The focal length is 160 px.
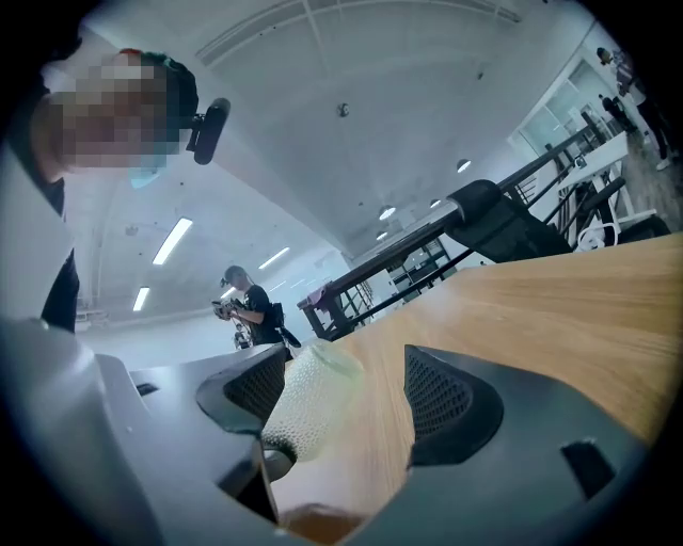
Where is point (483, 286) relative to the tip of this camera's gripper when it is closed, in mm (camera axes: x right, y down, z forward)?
(404, -6, 258)

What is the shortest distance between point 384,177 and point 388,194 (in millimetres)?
904

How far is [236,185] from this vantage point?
2.422m

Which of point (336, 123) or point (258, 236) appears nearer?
point (336, 123)

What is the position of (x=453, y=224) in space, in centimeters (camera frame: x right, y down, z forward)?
(49.0, -20.0, 61.6)

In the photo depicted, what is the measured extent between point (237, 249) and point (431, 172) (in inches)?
249.58

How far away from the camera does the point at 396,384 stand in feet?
0.792

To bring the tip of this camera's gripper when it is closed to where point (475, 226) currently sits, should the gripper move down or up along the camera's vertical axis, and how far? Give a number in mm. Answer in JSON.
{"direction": "up", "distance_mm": 241}

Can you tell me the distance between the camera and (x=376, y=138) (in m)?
2.750

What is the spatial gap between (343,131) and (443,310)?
128.19 inches

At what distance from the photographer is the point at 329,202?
13.066 ft

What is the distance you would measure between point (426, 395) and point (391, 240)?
6.683 m

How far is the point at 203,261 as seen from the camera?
3469mm

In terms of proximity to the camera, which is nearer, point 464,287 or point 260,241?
point 464,287

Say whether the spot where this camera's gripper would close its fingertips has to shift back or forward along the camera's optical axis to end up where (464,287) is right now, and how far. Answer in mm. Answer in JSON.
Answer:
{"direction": "forward", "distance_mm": 342}

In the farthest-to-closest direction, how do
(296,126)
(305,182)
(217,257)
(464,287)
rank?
(217,257) > (305,182) > (296,126) > (464,287)

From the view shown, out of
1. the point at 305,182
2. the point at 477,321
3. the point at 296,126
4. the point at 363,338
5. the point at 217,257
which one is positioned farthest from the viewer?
the point at 217,257

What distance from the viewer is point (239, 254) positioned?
4201 millimetres

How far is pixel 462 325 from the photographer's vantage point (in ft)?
0.926

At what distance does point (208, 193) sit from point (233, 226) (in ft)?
3.648

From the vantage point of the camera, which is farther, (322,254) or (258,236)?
(322,254)

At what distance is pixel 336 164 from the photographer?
9.936ft

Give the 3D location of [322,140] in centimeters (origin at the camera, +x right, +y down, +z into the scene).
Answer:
(-33.7, -227.5, 236.9)

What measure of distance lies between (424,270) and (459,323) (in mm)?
6602

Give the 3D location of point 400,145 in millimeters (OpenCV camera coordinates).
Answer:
(1391, -2950, 3140)

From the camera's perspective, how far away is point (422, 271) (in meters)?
6.152

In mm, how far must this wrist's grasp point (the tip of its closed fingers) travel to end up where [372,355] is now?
355
